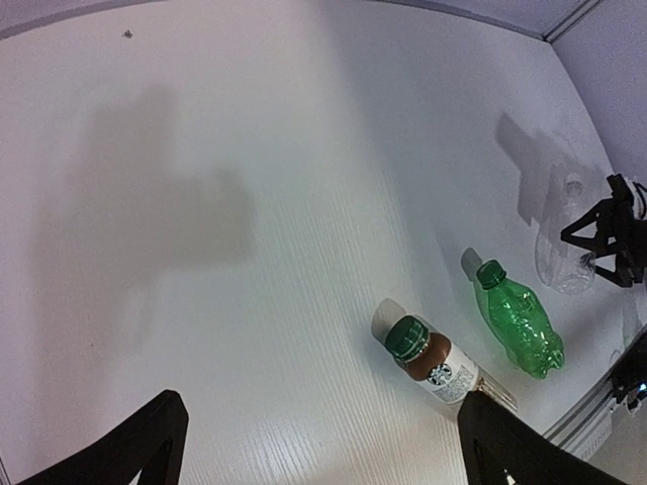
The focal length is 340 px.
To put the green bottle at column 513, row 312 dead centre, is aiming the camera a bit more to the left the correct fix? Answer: no
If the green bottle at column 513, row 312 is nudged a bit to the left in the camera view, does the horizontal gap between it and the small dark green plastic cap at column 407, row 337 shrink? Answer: yes
